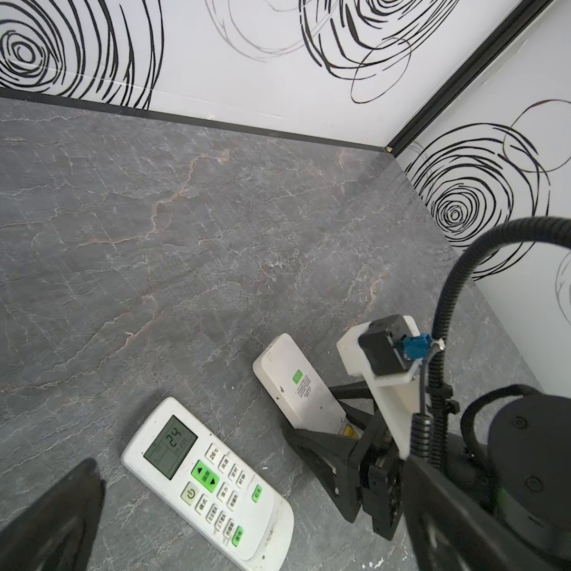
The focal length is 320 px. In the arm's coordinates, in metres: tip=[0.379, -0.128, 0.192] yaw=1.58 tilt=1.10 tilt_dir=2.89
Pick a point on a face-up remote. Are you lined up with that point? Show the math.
Face-up remote: pixel (176, 455)
Spot straight below the gripper: (134, 497)
Offset right in the image ≈ 0.023 m
Offset up in the image ≈ 0.026 m
Image right, in the arm's axes = (cos(yaw), sin(yaw)) = (cos(1.58), sin(1.58)) = (-0.009, 1.000)
Image up, in the arm's axes = (-sin(yaw), cos(yaw)) = (-1.000, -0.009)
Move = offset right * image right + offset up * image up = 0.023 * (-0.009, 1.000) + 0.026 * (-1.000, -0.009) = (-0.026, 0.023) m
New position = tip + move = (0.379, -0.128) + (-0.026, 0.023) = (0.353, -0.105) m
Distance to move = sqrt((-0.026)^2 + 0.023^2) = 0.035 m
Lined up (within 0.02 m)? 0.035 >= 0.02, so no
